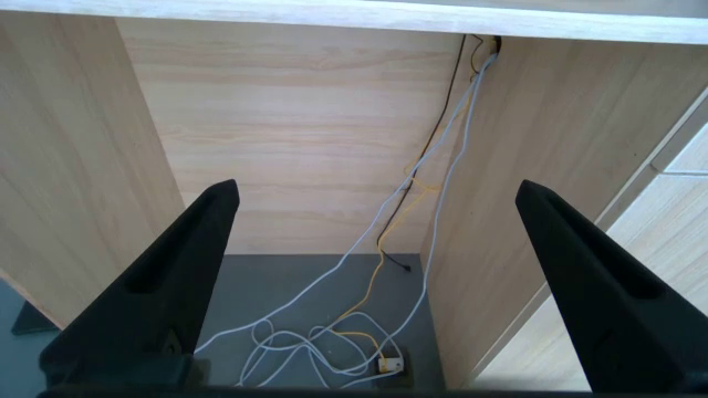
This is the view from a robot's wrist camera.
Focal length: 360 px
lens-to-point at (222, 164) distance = 94.8 centimeters
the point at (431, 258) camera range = 112.1 centimeters
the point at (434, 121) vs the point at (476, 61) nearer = The point at (476, 61)
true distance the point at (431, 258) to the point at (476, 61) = 57.1 centimeters
